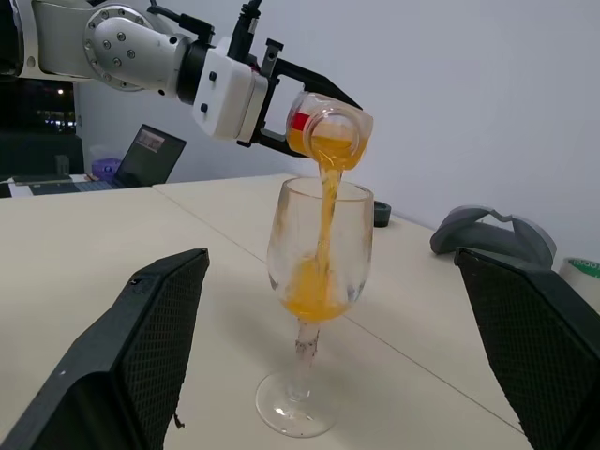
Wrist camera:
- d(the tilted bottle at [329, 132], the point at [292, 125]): 1.2 in
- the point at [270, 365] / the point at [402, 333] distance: 6.1 in
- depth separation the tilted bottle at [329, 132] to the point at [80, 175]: 27.5 in
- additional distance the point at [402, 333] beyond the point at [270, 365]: 2.9 in
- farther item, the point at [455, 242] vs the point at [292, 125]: the point at [455, 242]
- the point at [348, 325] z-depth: 15.3 in
